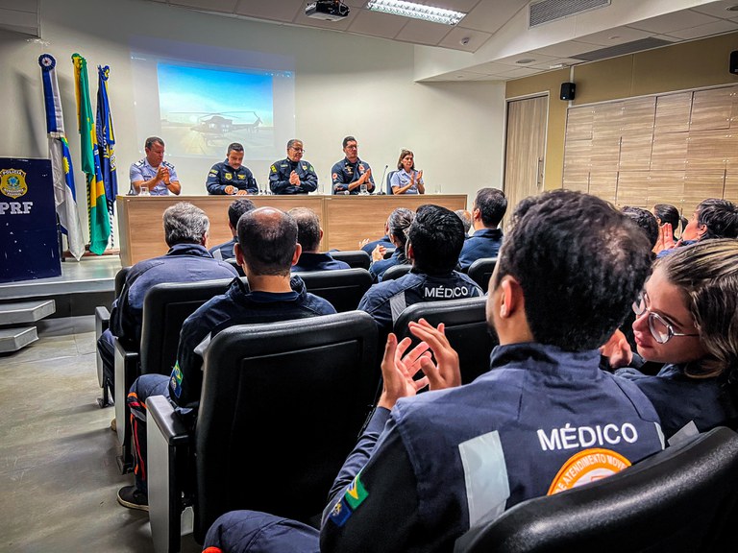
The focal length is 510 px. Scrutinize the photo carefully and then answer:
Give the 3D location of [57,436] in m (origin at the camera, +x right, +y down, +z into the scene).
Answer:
(-1.53, 0.79, 2.49)

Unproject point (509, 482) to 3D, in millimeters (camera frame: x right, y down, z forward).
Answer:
(177, 259, 638)

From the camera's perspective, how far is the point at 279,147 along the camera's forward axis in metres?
7.36

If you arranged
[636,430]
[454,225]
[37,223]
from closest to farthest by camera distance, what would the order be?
[636,430]
[454,225]
[37,223]

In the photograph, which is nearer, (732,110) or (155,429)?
(155,429)

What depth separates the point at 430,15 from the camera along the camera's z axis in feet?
19.7

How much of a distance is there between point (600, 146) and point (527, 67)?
4.95 ft

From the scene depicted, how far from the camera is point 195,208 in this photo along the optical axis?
96.3 inches

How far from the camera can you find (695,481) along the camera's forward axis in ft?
1.85

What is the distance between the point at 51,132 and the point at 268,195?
8.03 ft

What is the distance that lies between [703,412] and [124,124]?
682 cm

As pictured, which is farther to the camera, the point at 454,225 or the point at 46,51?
the point at 46,51

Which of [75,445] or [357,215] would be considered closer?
[75,445]

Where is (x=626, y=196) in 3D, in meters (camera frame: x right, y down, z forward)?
(3.41, -1.07, 6.74)

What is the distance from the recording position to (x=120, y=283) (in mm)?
2523

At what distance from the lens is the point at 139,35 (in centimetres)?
629

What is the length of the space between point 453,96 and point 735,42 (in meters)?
3.80

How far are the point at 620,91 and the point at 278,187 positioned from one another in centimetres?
465

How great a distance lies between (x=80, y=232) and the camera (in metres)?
5.73

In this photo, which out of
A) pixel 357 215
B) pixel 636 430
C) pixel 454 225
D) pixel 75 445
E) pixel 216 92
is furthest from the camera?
pixel 216 92

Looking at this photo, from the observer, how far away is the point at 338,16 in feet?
16.9

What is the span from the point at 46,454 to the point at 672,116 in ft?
22.8

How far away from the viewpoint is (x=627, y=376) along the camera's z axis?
3.49ft
